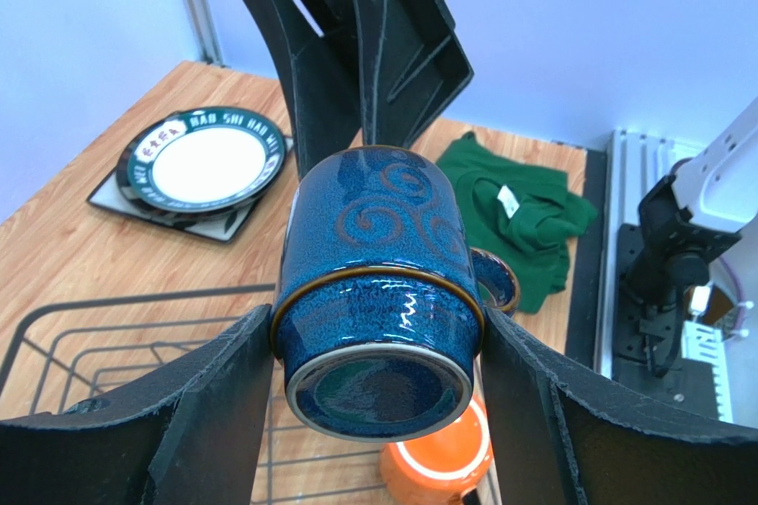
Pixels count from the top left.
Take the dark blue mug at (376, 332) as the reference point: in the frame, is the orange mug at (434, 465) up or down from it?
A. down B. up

A

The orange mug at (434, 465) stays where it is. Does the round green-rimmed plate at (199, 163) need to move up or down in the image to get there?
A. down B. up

A

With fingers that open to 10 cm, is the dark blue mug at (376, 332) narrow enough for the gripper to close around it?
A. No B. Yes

B

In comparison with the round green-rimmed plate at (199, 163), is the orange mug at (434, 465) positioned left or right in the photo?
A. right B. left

A

